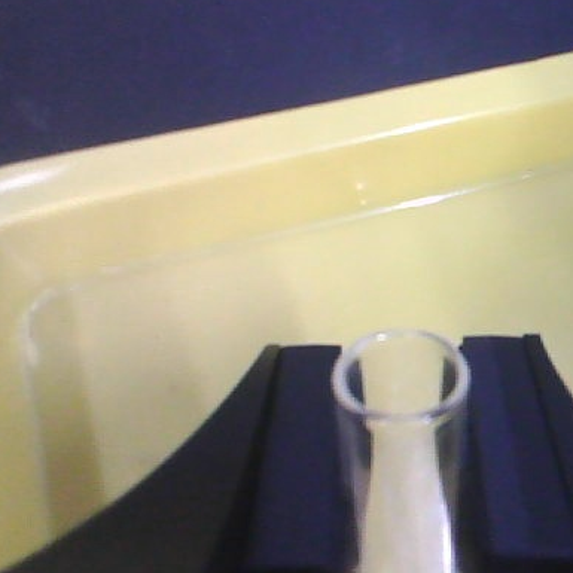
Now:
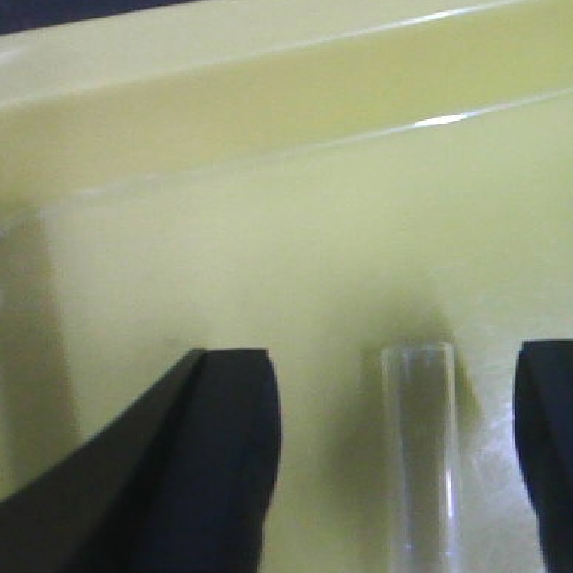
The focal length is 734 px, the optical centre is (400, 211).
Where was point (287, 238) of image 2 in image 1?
[265, 305]
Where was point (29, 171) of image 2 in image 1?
[64, 256]
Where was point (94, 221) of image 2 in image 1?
[112, 293]
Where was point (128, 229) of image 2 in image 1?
[138, 300]
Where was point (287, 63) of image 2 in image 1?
[265, 170]
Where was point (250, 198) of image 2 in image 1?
[236, 273]
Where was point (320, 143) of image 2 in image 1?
[292, 229]
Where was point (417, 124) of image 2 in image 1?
[369, 212]
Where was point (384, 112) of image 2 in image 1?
[342, 204]
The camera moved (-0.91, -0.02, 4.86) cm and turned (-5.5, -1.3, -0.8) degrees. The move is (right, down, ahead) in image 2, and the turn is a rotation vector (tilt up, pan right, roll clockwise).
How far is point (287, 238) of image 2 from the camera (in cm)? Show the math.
In image 1: (265, 305)
Lens distortion: small
Without the rotation = (265, 305) rotated by (5.5, 1.3, 0.8) degrees = (282, 232)
Disparity in y = 232 - 238 = -6 px, too small to triangulate
Depth by eye ≈ 17.8 cm
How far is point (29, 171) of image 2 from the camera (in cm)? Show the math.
In image 1: (64, 256)
Lens distortion: small
Without the rotation = (64, 256) rotated by (5.5, 1.3, 0.8) degrees = (84, 181)
Disparity in x = 84 - 29 = 55 px
Pixels from centre = 84 - 400 = -316 px
Depth = (focal length × move right - pixels from centre × move ahead) / disparity = (734 × (-0.91) - (-316) × 4.86) / 55 = (-667.94 - (-1535.76)) / 55 = 867.82 / 55 = 15.8 cm
